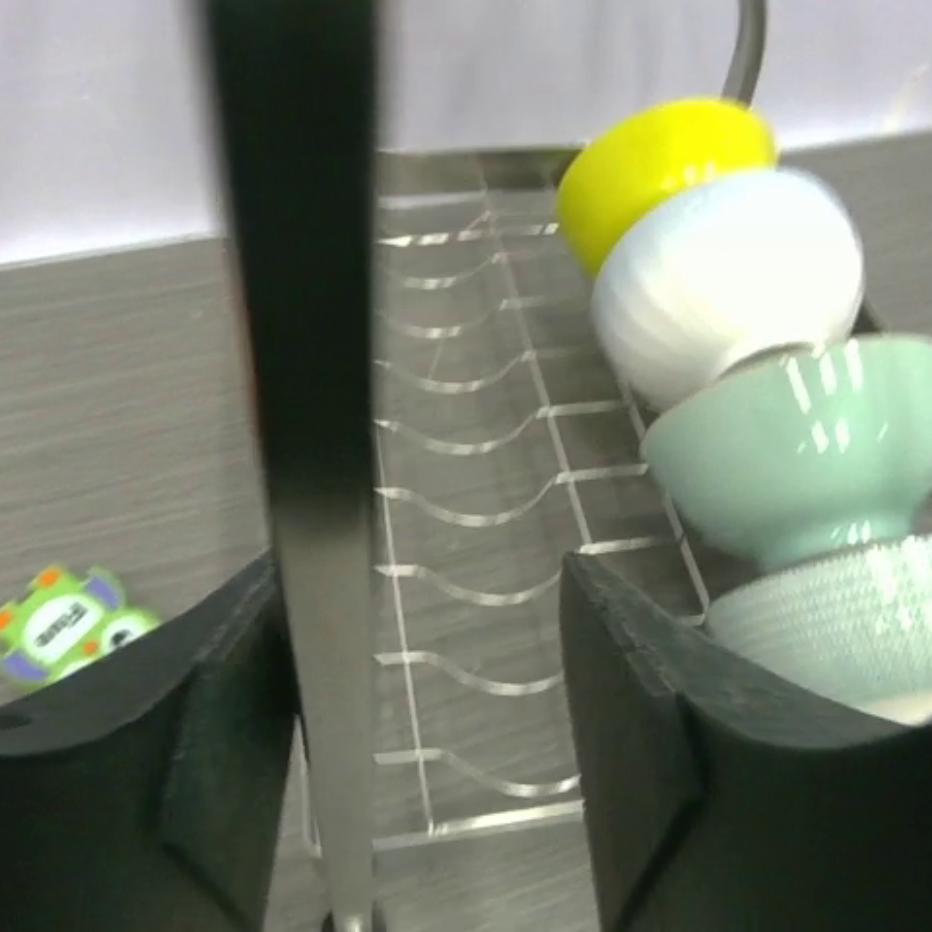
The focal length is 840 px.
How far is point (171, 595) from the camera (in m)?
0.372
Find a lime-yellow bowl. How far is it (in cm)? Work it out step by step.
Position in the image: (692, 140)
Endpoints: (562, 227), (748, 110)
Span in pixels = √((748 - 562)² + (227 - 110)²) = 220 px
Physical span ≈ 9.4 cm
Distance = focal length × physical span / span in pixels = 840 × 9.4 / 220 = 35.9 cm
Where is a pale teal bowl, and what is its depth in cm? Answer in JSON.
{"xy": [800, 457], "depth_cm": 28.2}
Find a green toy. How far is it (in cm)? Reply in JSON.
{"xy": [74, 620], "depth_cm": 34.3}
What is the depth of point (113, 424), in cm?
43.2
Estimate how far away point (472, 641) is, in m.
0.366
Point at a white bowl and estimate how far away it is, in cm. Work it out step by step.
Position in the image: (731, 280)
Endpoints: (598, 330), (853, 229)
Span in pixels = √((853 - 598)² + (330 - 229)²) = 274 px
Physical span ≈ 10.7 cm
Distance = focal length × physical span / span in pixels = 840 × 10.7 / 274 = 32.8 cm
